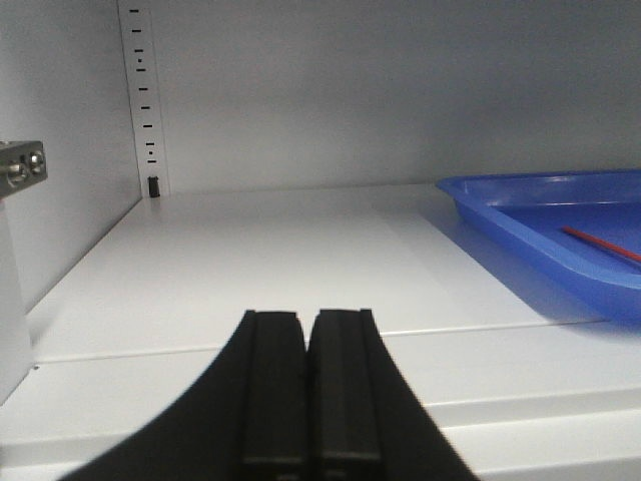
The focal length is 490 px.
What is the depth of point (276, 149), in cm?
57.3
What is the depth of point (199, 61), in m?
0.538
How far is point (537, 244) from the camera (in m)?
0.282
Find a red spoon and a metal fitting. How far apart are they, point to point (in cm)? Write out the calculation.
Red spoon: at (601, 244), depth ≈ 35.0 cm
Metal fitting: at (22, 168), depth ≈ 18.6 cm
Gap in the image plane ≈ 31.4 cm
Depth gap = 35.0 - 18.6 = 16.4 cm
Total distance = sqrt(gap in the image plane^2 + depth gap^2) = sqrt(31.4^2 + 16.4^2) = 35.4 cm
